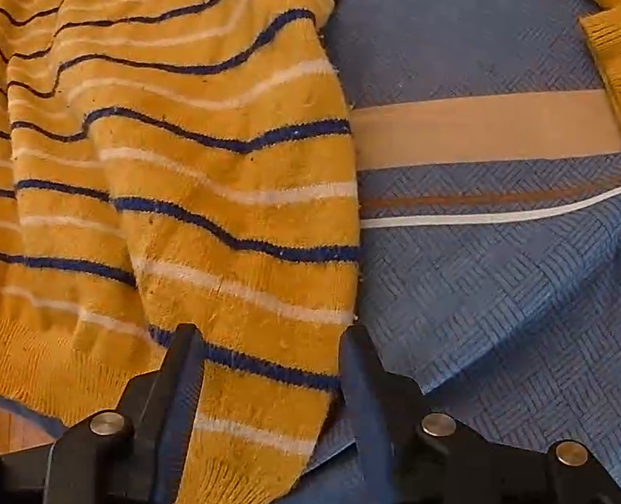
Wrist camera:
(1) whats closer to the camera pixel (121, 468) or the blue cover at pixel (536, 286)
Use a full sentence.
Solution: Of pixel (121, 468) and the blue cover at pixel (536, 286), the one in front from the camera's view is pixel (121, 468).
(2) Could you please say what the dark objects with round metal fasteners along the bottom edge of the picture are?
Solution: They are the fingers of the gripper that the camera is mounted on.
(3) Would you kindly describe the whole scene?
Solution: A mustard-yellow knitted garment with navy and pale stripes is spread over a blue patterned fabric that has tan, brown and white bands. Two dark gripper fingers reach in from the bottom of the view, and a bit of yellow knit also shows at the top right.
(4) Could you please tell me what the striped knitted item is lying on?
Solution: It is lying on a blue textured fabric with tan, brown and white stripes.
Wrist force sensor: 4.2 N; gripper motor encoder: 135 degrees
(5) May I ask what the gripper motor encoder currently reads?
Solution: 135 degrees
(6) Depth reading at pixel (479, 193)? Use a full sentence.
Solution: Pixel (479, 193) appears at a camera distance of 14.3 cm.
